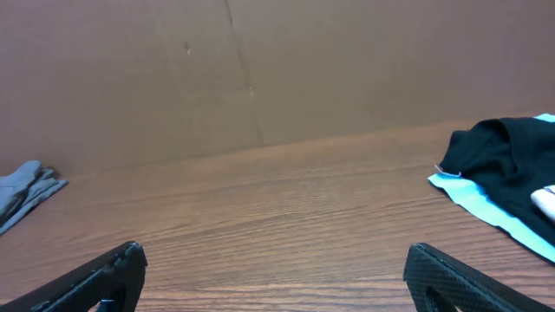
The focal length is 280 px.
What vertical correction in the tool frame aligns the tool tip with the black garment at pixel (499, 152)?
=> Down: 7.9 cm
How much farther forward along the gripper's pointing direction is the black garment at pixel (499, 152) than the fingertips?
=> 26.6 cm
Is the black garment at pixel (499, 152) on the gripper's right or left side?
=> Right
